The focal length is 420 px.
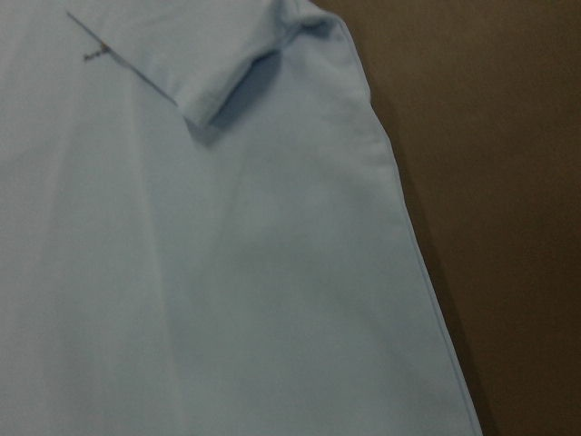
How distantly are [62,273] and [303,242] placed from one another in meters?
0.168

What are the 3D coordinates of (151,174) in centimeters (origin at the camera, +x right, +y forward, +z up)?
(-8.8, 26.2, 2.6)

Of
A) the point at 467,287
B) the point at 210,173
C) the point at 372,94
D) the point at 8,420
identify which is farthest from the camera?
the point at 8,420

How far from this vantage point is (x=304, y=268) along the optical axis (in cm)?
21.9

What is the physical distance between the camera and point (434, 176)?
0.676 ft

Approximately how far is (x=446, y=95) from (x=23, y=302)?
295mm

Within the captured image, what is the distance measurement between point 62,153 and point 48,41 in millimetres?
94

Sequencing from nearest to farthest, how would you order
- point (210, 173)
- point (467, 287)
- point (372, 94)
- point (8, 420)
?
1. point (467, 287)
2. point (372, 94)
3. point (210, 173)
4. point (8, 420)

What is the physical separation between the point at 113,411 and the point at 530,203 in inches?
9.88

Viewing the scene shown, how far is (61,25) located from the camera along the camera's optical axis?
31.4 cm

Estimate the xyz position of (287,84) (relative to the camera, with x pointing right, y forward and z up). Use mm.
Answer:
(-2, 239, 76)

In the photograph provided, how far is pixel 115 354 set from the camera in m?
0.252

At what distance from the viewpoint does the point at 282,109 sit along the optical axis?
0.238m

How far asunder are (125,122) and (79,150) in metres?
0.041

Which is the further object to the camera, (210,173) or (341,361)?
(210,173)

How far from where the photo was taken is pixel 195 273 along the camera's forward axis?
24.0cm

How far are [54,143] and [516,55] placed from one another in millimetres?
294

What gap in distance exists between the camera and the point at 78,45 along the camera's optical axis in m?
0.304

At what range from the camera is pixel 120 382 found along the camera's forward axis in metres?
0.248

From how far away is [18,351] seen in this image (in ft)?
0.915

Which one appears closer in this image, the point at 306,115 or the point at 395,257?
the point at 395,257

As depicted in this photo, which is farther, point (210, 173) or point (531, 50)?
point (210, 173)

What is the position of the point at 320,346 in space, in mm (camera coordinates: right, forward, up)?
(14, 211, -65)
